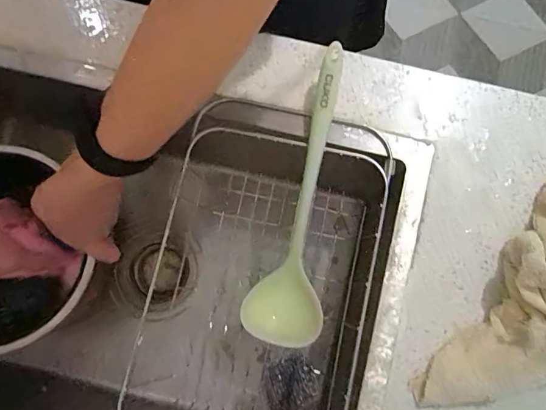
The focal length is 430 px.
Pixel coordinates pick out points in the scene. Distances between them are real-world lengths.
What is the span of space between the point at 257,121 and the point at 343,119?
8.7cm

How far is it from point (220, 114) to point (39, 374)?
0.408m

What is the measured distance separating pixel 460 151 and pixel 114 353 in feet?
1.667

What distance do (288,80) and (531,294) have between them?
1.005 feet

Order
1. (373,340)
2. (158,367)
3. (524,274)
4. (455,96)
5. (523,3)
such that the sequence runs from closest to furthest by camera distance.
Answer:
1. (524,274)
2. (373,340)
3. (455,96)
4. (158,367)
5. (523,3)

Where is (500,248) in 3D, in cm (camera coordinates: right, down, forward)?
(22.3, 4.2, 40.7)

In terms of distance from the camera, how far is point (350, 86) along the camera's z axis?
44.1cm

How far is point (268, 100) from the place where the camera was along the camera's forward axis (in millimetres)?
445

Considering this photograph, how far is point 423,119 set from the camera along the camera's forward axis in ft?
1.432

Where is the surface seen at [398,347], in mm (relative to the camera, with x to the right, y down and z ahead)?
(119, 134, 401)

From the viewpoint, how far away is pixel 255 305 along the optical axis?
1.520 ft

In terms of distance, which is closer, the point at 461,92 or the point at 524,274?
the point at 524,274

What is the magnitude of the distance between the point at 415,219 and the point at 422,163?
5.8 centimetres

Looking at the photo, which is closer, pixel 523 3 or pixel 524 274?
pixel 524 274

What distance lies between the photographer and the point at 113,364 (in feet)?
1.955

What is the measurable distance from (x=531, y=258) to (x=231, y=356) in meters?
0.387

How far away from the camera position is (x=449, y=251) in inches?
16.28

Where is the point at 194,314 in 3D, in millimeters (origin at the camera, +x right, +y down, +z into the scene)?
(-107, 149, 600)

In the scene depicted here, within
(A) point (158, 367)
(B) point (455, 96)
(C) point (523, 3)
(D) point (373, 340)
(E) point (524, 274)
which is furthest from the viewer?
(C) point (523, 3)

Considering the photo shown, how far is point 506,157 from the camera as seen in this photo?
0.426m

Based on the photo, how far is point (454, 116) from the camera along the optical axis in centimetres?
43.6

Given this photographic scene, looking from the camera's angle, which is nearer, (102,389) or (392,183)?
(392,183)

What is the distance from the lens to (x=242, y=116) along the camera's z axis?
0.443 m
